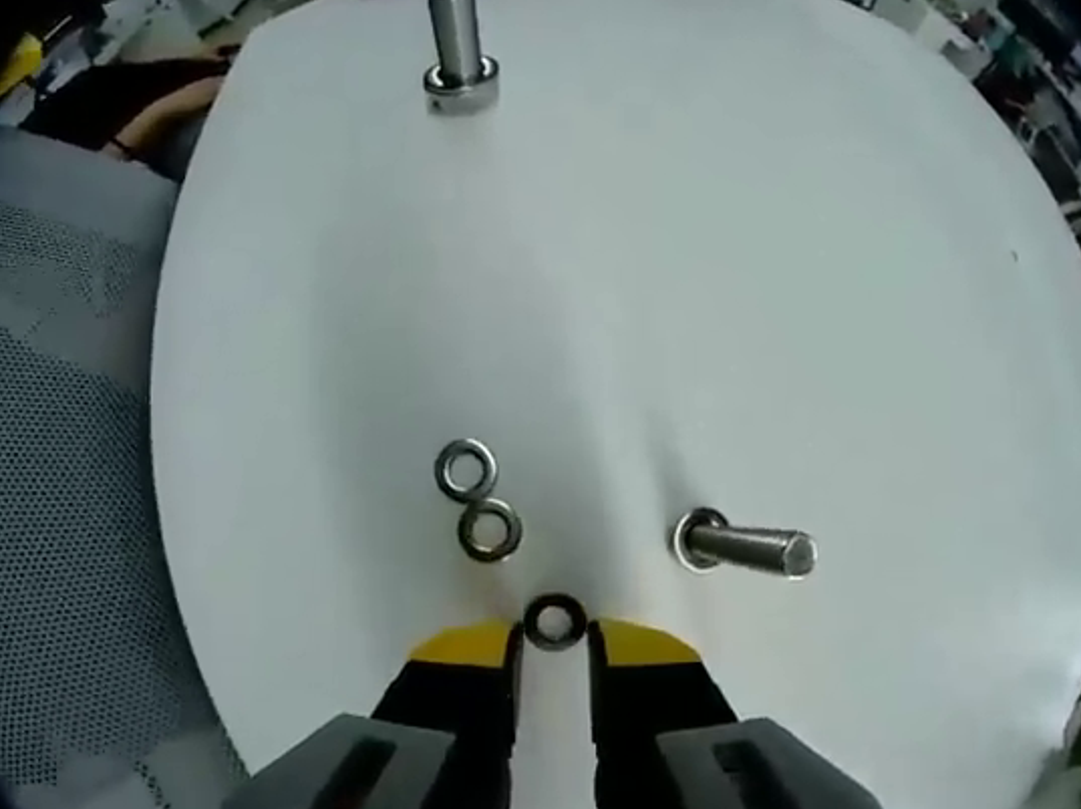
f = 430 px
Q1. Planning a pinch grasp on the small metal washer at 482,508: how wide is it? A rough figure will do. Answer in a sentence.
A1. The span of the small metal washer at 482,508 from edge to edge is 2 centimeters.

